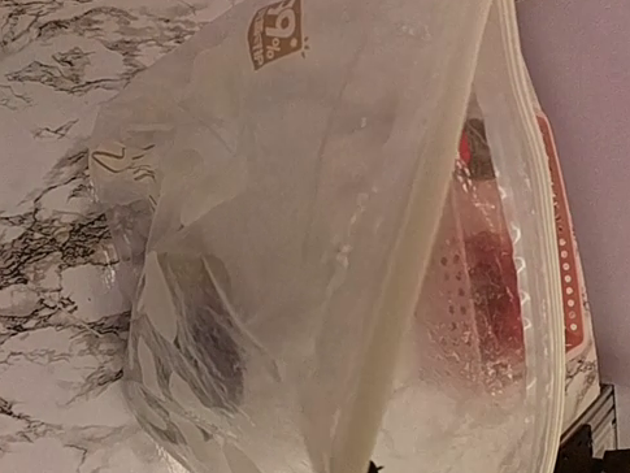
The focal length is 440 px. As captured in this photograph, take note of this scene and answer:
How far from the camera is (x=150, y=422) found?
0.286 meters

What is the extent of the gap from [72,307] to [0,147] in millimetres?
132

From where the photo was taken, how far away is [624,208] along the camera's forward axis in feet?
1.867

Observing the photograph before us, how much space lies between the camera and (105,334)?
0.942ft

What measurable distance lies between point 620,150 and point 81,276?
0.714 m

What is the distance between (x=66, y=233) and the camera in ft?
0.936

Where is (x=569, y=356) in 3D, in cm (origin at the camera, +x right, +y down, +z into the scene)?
(37.8, 17.9, 56.1)

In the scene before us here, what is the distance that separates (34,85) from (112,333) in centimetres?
20.2

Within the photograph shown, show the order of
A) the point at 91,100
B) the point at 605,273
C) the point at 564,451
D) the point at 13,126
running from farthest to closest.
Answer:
the point at 605,273 > the point at 564,451 > the point at 91,100 > the point at 13,126

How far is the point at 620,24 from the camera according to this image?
50.5 centimetres

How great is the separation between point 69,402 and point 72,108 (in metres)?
0.218

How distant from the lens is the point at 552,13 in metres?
0.599

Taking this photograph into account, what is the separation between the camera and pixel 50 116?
289 mm

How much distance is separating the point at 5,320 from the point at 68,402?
72 mm

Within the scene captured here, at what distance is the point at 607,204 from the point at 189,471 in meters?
0.681

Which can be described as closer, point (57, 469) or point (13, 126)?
point (57, 469)

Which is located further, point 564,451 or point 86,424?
point 564,451

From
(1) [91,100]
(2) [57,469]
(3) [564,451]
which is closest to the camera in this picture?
(2) [57,469]

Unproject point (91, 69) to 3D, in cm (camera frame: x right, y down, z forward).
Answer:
(-18.3, -13.6, 31.0)

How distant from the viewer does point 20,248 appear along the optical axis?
267 mm

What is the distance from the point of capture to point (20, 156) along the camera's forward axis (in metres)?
0.274

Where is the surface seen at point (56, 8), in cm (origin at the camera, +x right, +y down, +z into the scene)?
(-22.4, -19.5, 29.9)
